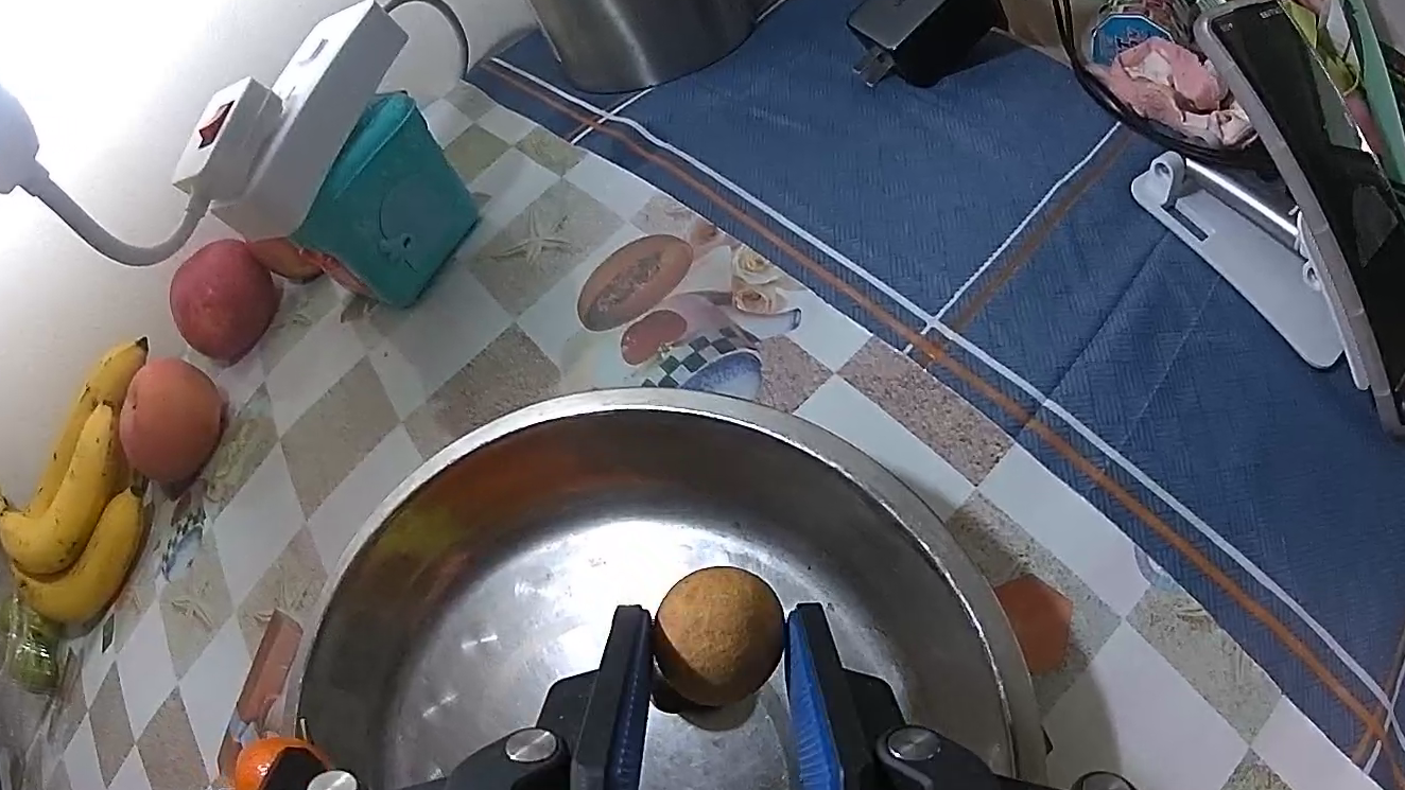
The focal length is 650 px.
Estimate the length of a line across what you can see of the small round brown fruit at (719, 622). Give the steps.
True span ≈ 2.7 cm
Edge pixels: (719, 566), (719, 705)
Apparent span = 705 - 566 = 139 px
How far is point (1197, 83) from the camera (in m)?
0.195
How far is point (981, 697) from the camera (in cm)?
13.9
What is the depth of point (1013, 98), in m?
0.251
